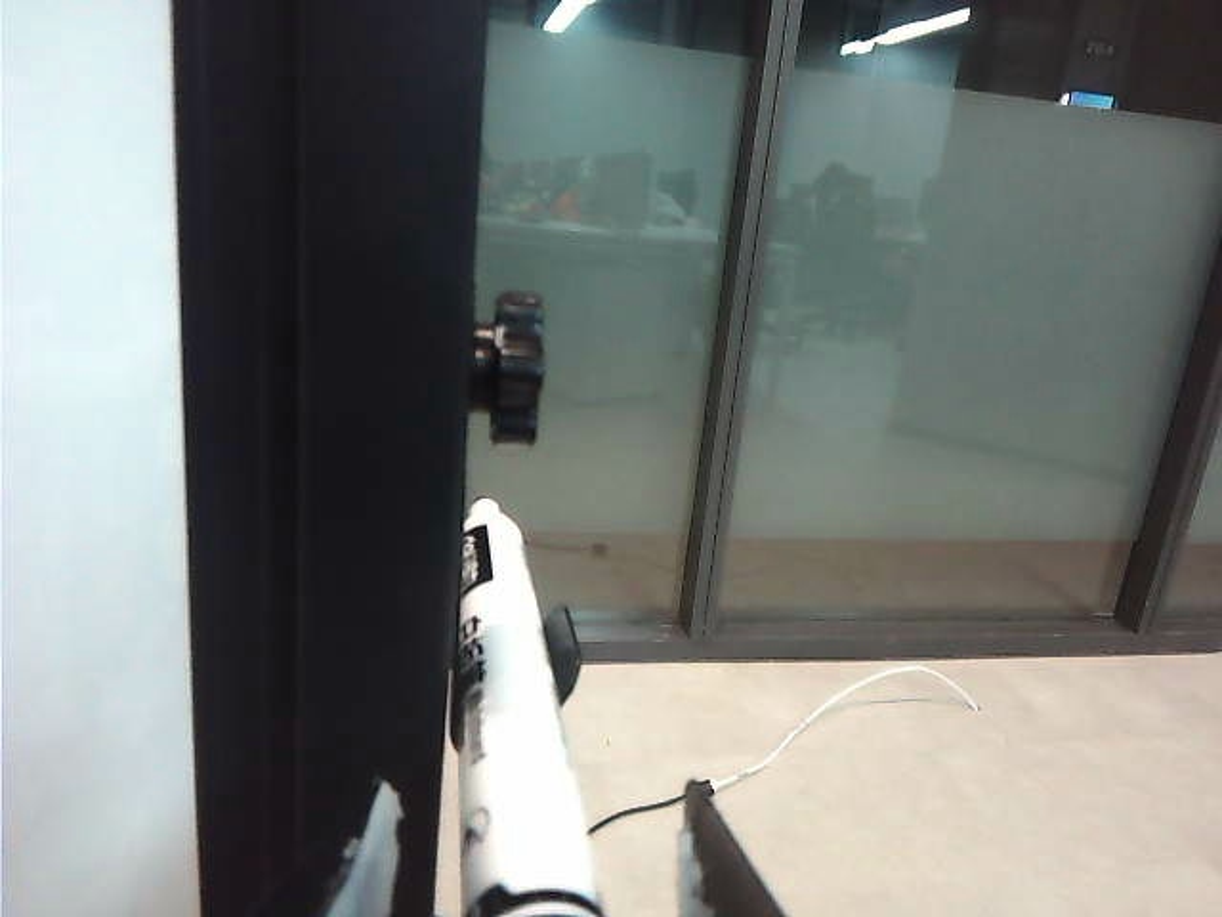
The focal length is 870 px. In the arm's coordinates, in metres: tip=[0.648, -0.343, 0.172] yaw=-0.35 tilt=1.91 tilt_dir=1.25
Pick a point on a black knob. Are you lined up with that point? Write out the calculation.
Black knob: at (510, 362)
Spot straight below the gripper: (537, 831)
Gap right in the picture ≈ -0.010 m
Gap up in the picture ≈ 0.031 m
Picture right, in the arm's axes = (cos(yaw), sin(yaw)) = (cos(-0.35), sin(-0.35)) = (0.939, -0.343)
Picture up, in the arm's axes = (-sin(yaw), cos(yaw)) = (0.343, 0.939)
Move = gap right × picture right + gap up × picture up = -0.010 × (0.939, -0.343) + 0.031 × (0.343, 0.939) = (0.001, 0.033) m
Target = tip + move = (0.648, -0.343) + (0.001, 0.033) = (0.649, -0.310) m
Length of the move = √(0.001² + 0.033²) = 0.033 m
Lined up (within 0.02 m)? 0.033 ≥ 0.02, so no
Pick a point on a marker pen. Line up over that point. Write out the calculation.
Marker pen: at (510, 765)
Spot straight below the gripper: (537, 831)
Gap right in the picture ≈ -0.004 m
Gap up in the picture ≈ 0.011 m
Picture right, in the arm's axes = (cos(yaw), sin(yaw)) = (cos(-0.35), sin(-0.35)) = (0.939, -0.343)
Picture up, in the arm's axes = (-sin(yaw), cos(yaw)) = (0.343, 0.939)
Move = gap right × picture right + gap up × picture up = -0.004 × (0.939, -0.343) + 0.011 × (0.343, 0.939) = (0.000, 0.012) m
Target = tip + move = (0.648, -0.343) + (0.000, 0.012) = (0.648, -0.331) m
Length of the move = √(0.000² + 0.012²) = 0.012 m
Lined up already (within 0.02 m)? 0.012 < 0.02, so yes
